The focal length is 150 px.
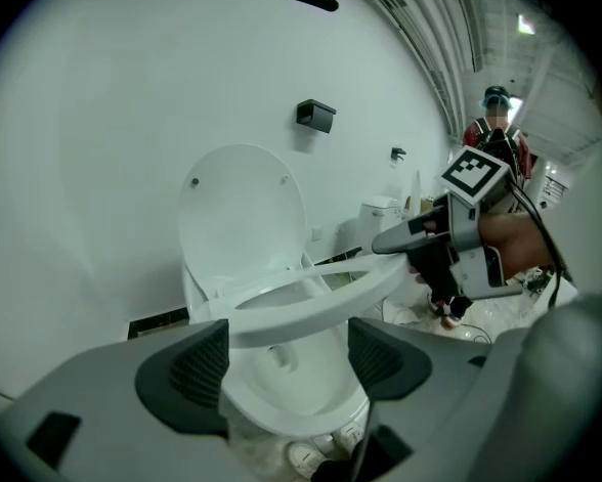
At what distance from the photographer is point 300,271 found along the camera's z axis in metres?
0.517

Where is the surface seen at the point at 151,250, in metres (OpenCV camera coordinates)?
(-0.638, 0.036, 0.487)

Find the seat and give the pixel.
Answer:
[300, 317]

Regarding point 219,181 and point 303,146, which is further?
point 303,146

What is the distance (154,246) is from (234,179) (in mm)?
504

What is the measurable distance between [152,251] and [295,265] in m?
0.620

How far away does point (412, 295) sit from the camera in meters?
0.919

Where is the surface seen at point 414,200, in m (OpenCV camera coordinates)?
(1.304, -0.473, 1.555)

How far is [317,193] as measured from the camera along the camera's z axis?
94.3cm

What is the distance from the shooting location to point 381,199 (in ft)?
3.315

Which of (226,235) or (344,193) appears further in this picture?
(344,193)

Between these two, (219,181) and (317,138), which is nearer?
(219,181)

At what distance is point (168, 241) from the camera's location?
0.528 metres

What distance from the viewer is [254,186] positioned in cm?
39.9

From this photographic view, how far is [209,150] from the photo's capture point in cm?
50.3

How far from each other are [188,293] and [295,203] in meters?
0.395

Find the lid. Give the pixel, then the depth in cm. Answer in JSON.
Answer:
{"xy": [239, 210], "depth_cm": 38.6}

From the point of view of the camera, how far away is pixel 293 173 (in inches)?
30.81

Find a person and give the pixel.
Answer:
(490,119)

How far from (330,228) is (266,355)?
919 millimetres

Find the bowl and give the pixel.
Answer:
[292,394]
